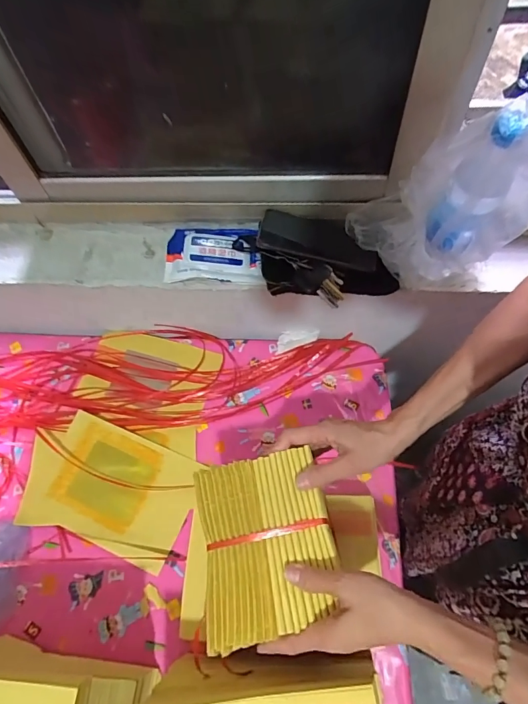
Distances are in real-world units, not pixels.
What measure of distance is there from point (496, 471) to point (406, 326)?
0.293 meters

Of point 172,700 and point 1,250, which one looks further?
point 1,250

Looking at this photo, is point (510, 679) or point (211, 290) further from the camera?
point (211, 290)

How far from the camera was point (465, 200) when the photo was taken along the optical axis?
0.429 metres

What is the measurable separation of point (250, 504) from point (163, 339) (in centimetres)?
38.7

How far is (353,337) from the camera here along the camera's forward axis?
0.693m

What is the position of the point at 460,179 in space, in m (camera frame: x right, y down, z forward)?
(0.210, -0.184, 0.430)

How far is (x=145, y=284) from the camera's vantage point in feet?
2.037

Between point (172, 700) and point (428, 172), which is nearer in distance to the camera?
point (172, 700)

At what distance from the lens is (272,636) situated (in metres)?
0.364

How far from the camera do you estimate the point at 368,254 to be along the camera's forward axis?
54.7cm

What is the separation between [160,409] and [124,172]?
362mm

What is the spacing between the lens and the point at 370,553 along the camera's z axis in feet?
1.619

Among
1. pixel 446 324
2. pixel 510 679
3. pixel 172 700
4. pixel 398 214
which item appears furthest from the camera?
pixel 446 324

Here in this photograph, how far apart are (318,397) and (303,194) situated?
0.308 meters

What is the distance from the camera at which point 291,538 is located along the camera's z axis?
1.315 feet

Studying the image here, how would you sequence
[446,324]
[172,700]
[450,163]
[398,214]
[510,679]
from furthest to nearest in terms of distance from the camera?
1. [446,324]
2. [398,214]
3. [450,163]
4. [172,700]
5. [510,679]

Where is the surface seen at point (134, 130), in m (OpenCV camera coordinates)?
(-0.382, -0.655, 1.191)

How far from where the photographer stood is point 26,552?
1.883 feet

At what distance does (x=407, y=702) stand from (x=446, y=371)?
389 mm

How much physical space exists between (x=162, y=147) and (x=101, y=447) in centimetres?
101.7

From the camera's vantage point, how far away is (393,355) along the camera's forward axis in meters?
0.742

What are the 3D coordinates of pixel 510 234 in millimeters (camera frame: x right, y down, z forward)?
(286, -136, 468)
